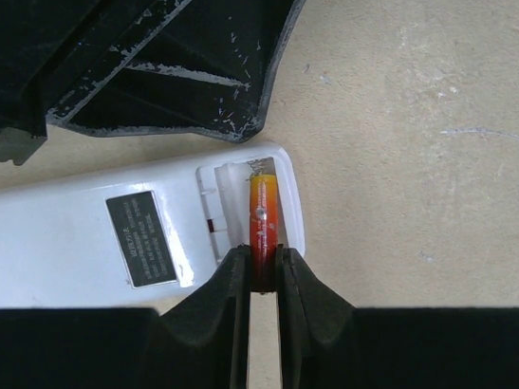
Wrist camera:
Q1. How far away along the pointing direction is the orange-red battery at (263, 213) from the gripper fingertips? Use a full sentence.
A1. Along the gripper's pointing direction, the orange-red battery at (263, 213) lies ahead of the fingertips by 7 mm.

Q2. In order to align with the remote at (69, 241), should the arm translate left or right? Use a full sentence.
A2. For alignment with the remote at (69, 241), the direction of travel is left.

